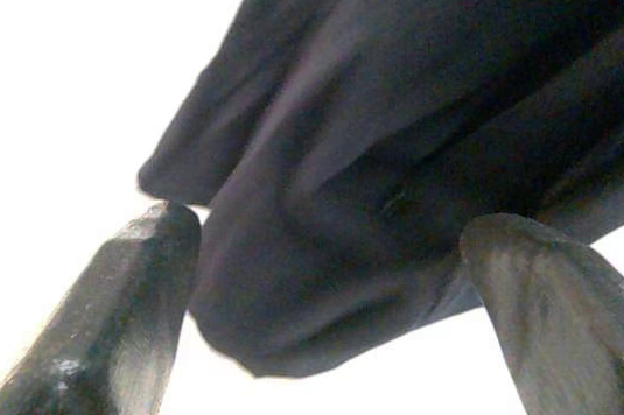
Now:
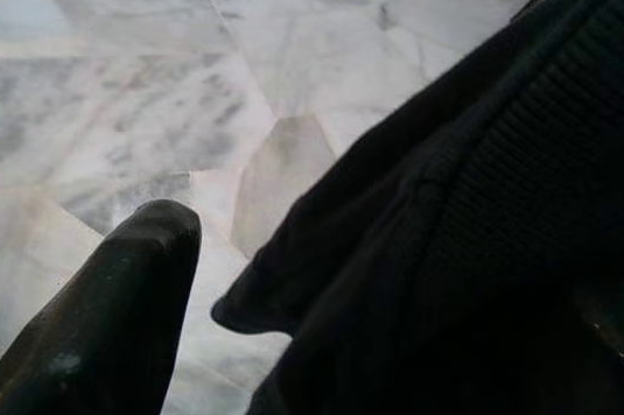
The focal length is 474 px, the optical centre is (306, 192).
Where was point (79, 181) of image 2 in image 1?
out of view
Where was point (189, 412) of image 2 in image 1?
hidden
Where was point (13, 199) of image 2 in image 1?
out of view
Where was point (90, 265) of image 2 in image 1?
on the gripper
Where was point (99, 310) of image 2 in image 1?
on the gripper
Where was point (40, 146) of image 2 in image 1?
out of view
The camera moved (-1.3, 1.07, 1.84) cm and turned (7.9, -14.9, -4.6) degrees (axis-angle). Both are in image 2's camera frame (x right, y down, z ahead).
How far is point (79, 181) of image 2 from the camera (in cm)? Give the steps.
In image 1: out of view, so can't triangulate
Depth: about 80.0 cm
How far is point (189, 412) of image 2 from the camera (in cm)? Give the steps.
In image 1: hidden, so can't triangulate
Depth: about 66.0 cm
